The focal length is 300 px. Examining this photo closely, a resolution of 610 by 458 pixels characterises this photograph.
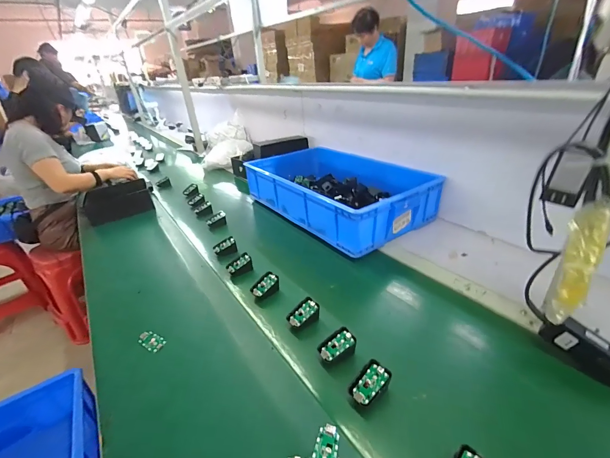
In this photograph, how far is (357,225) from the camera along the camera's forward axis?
0.76 metres

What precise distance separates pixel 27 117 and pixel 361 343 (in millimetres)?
1752

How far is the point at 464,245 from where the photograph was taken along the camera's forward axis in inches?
32.59

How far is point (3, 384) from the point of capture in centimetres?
148.1

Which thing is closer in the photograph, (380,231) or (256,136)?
(380,231)

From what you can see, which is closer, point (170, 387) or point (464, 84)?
point (170, 387)

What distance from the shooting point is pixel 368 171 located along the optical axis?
1148 millimetres

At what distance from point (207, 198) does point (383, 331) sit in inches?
54.04

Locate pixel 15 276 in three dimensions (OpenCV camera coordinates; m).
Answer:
(-1.817, 0.296, 1.862)

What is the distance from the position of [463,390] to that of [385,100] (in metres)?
0.92

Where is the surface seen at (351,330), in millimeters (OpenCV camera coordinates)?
(139, 300, 878)

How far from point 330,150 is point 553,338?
955 millimetres

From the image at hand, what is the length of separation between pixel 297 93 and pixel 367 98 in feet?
1.39

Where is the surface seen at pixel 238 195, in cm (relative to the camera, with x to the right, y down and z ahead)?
(-39.9, -20.3, 177.7)

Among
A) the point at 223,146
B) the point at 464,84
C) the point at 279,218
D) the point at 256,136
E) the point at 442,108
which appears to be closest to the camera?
the point at 464,84

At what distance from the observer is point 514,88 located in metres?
0.68

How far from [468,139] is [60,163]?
1637 mm

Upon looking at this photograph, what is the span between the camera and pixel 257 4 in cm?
187.0

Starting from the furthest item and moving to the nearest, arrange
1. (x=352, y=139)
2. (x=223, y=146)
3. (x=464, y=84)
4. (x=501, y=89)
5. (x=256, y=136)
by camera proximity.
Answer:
(x=256, y=136) > (x=223, y=146) > (x=352, y=139) > (x=464, y=84) > (x=501, y=89)

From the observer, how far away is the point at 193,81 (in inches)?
74.26

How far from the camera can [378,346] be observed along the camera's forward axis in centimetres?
81.1

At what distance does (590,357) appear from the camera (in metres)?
0.47
